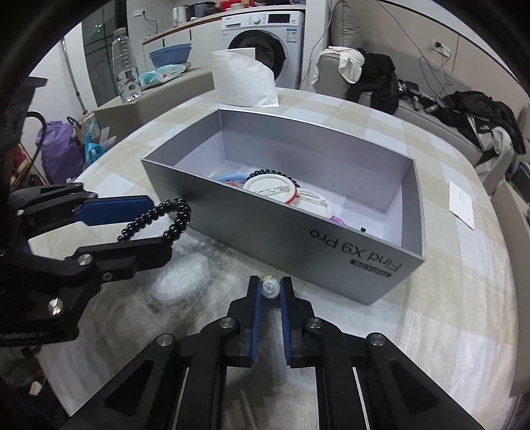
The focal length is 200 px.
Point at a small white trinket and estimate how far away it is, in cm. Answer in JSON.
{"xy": [270, 288], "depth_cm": 11.4}
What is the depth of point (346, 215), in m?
0.16
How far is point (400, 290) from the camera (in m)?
0.13
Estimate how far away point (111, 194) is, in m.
0.19
